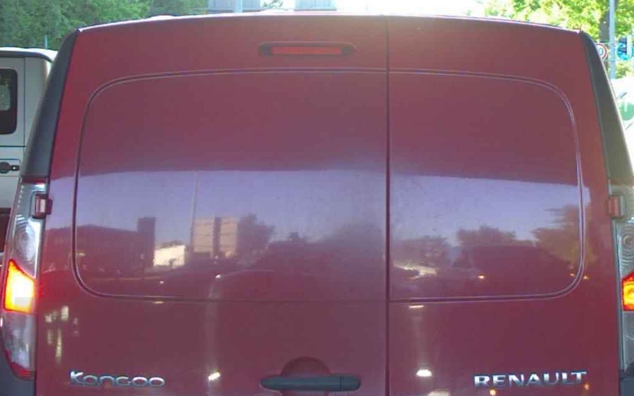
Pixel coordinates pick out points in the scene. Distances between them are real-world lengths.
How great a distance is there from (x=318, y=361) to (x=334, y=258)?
244mm

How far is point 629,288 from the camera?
5.08 meters

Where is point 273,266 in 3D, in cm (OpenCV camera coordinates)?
(-10, 16, 511)

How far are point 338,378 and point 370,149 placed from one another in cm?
54

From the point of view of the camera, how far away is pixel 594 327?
16.8 ft

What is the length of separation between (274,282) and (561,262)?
26.9 inches

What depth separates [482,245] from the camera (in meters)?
5.07

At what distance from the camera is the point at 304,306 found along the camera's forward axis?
5061mm

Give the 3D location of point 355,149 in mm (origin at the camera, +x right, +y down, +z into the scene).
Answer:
(92, -116, 5118)

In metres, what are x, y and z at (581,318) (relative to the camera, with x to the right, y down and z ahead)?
(0.63, 0.29, 5.10)

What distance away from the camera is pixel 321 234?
5.09 meters

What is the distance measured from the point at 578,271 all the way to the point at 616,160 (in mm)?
284

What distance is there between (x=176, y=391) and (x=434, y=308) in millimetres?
641

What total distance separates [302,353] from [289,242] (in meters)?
0.26

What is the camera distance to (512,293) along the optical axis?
510 cm

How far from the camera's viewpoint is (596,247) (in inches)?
201

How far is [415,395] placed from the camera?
507cm

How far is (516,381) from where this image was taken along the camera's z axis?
5100 millimetres
